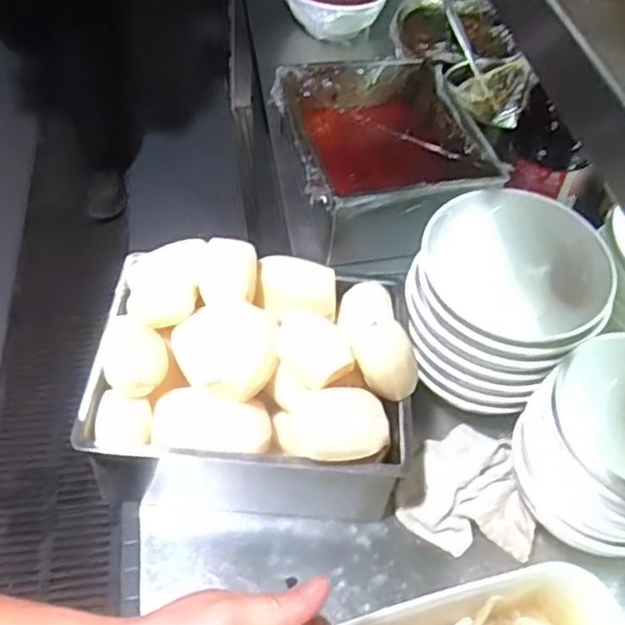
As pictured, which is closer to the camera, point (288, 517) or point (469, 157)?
point (288, 517)

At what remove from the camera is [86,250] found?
73.18 inches

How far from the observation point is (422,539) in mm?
705

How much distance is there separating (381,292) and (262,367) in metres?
0.184

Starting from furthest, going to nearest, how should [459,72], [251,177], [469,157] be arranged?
1. [251,177]
2. [459,72]
3. [469,157]

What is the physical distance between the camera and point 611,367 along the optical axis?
0.654m

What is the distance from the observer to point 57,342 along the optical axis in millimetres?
1810

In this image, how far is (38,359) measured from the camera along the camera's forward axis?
5.919 ft

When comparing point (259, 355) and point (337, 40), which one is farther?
point (337, 40)

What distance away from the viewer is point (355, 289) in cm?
74.8

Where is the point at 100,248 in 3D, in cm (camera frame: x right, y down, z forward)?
(-55.7, -16.8, 185.7)

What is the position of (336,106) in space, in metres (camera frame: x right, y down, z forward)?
(0.036, -0.307, 1.057)

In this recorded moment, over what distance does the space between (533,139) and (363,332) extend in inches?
18.02

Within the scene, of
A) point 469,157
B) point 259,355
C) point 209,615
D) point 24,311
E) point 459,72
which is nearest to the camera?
point 209,615

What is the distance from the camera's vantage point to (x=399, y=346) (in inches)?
25.22

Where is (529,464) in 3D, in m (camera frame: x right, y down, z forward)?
(0.213, 0.149, 0.679)

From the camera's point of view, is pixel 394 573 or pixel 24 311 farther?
pixel 24 311

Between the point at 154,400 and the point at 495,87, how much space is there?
741 mm

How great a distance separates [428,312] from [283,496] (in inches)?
9.50

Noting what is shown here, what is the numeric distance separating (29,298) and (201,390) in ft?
4.530

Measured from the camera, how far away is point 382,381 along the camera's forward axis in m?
0.647

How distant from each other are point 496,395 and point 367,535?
193mm

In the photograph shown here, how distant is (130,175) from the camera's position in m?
2.049
